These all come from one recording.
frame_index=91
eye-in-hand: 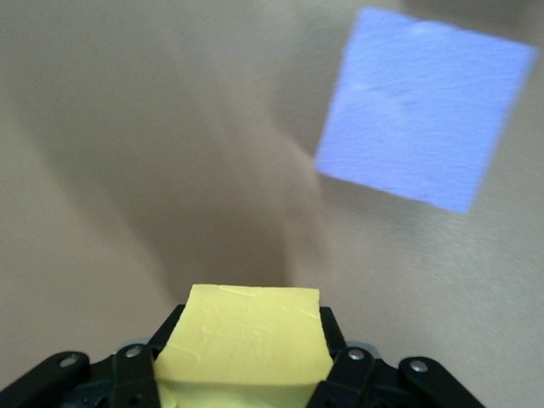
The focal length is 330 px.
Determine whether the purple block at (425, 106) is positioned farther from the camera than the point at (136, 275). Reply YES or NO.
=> NO
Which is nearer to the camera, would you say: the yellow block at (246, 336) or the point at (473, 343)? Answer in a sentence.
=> The yellow block at (246, 336) is closer to the camera.
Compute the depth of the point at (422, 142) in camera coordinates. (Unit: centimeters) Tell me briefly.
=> 11.6 cm from the camera.
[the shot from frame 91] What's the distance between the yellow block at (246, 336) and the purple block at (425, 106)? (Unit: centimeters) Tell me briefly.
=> Estimated: 10.7 cm.
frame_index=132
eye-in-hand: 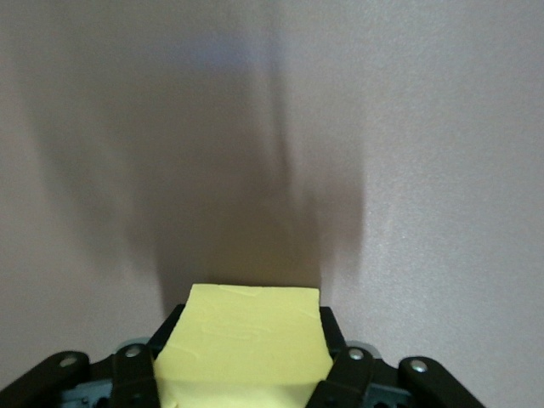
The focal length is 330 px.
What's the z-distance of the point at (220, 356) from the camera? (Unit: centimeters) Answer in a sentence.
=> The depth is 11.5 cm.
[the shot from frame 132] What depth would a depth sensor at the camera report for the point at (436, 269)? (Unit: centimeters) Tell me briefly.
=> About 15.1 cm.
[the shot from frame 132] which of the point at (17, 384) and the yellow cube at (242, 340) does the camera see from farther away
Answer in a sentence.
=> It's the yellow cube at (242, 340).
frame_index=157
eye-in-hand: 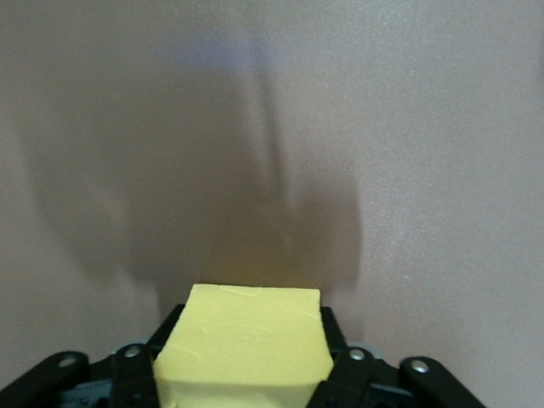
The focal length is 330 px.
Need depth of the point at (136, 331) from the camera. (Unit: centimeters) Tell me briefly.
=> 17.1 cm from the camera.
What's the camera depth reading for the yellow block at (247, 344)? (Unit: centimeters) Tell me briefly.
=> 12.2 cm or so.
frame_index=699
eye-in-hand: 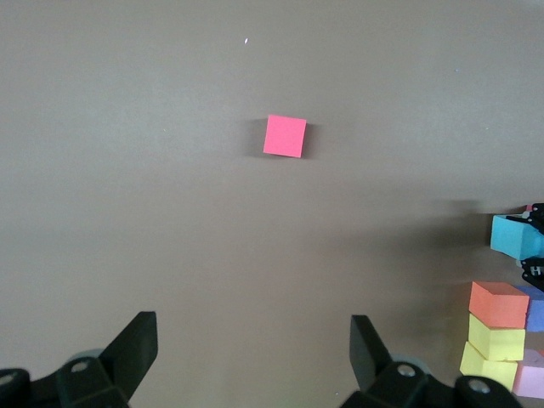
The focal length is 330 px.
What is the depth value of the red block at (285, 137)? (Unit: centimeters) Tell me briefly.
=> Close to 51.9 cm.
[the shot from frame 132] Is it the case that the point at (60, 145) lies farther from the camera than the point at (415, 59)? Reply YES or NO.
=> YES
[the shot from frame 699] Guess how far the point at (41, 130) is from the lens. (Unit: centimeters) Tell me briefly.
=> About 58.6 cm from the camera.
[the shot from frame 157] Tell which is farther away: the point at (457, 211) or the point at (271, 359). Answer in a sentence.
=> The point at (457, 211) sits farther back.
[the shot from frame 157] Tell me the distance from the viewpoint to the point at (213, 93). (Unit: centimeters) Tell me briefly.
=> About 13.5 cm from the camera.
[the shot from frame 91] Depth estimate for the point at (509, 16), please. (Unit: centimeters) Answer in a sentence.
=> The camera is 15.6 cm from the point at (509, 16).
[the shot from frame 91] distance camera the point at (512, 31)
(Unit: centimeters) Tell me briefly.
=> Approximately 15.7 cm.
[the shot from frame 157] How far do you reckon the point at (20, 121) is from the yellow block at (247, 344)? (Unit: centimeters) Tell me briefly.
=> Straight line: 13.6 cm.
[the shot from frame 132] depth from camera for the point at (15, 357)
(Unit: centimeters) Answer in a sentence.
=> The depth is 18.9 cm.
